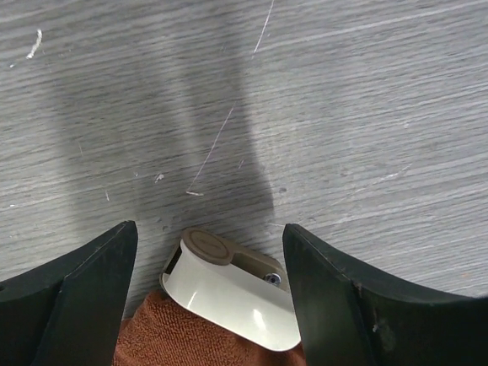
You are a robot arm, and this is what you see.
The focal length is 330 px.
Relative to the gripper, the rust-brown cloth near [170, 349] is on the left.
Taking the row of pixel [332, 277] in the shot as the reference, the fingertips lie above it.
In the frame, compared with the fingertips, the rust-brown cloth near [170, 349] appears lower.
